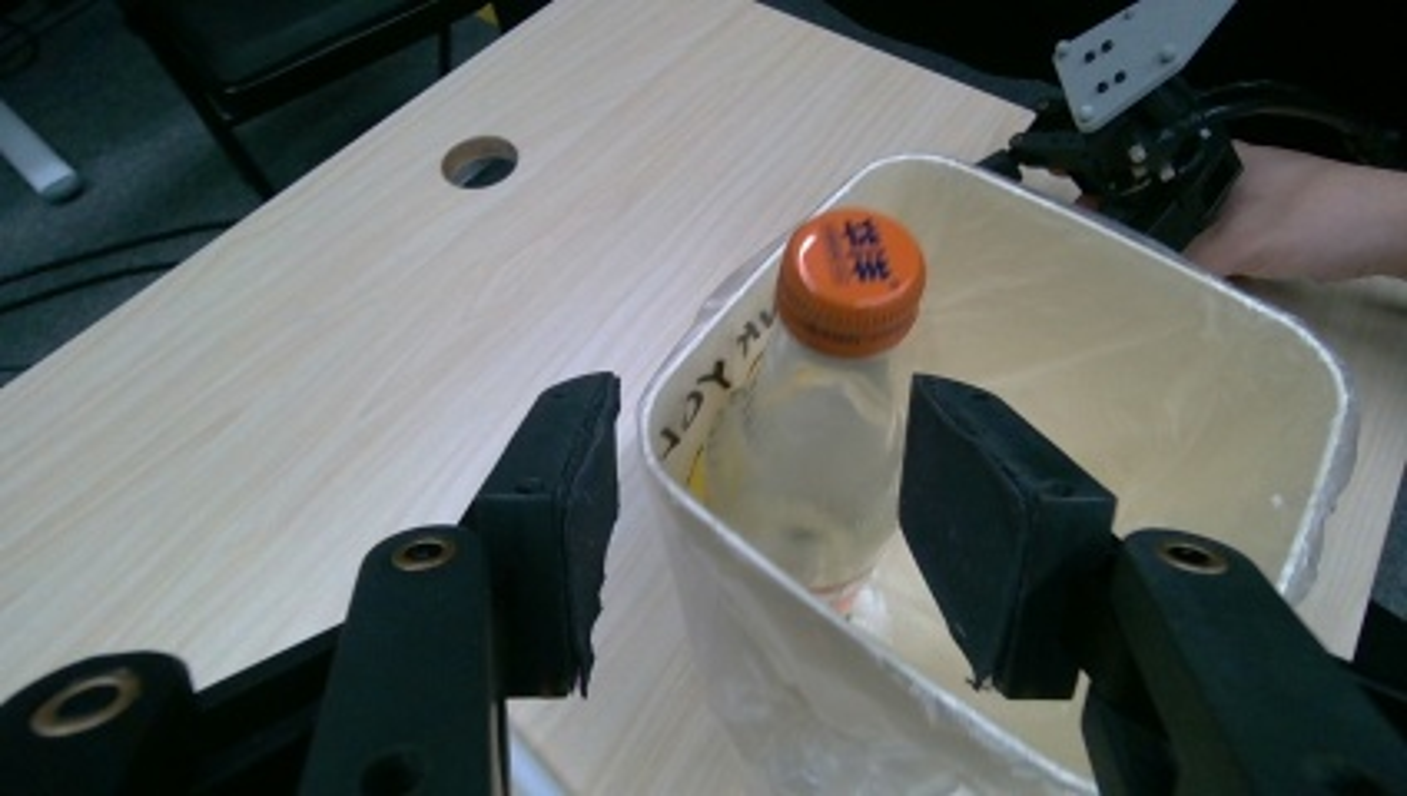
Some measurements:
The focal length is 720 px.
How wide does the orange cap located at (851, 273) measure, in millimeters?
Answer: Approximately 26 mm.
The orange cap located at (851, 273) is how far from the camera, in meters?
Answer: Roughly 0.13 m.
